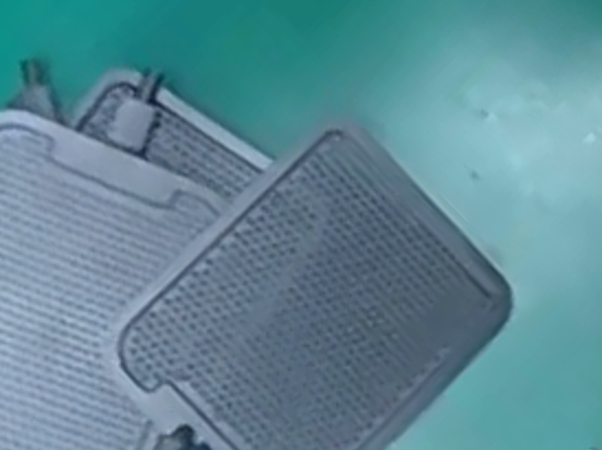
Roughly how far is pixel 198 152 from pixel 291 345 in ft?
0.20

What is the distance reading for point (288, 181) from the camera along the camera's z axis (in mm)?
385

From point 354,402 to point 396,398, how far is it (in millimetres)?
12

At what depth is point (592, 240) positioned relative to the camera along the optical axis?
0.40m

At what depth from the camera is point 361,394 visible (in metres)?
0.39

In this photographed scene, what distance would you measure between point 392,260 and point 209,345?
5.8cm

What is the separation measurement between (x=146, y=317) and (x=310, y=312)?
4.7cm

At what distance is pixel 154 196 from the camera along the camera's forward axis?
37.8 centimetres

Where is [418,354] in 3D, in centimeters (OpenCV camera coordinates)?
(3.4, 3.8, 38.9)

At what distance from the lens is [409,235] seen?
38.9 centimetres

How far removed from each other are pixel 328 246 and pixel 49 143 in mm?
83

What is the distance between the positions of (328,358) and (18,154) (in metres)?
0.10

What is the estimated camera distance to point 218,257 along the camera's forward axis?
0.38m

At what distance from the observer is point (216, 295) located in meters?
0.38

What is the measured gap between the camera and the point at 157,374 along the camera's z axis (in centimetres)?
37.3

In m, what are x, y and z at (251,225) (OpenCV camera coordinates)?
(-0.014, 0.000, 0.383)

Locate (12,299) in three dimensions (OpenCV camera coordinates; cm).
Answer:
(-7.9, 2.1, 37.1)

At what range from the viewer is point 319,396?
1.260ft
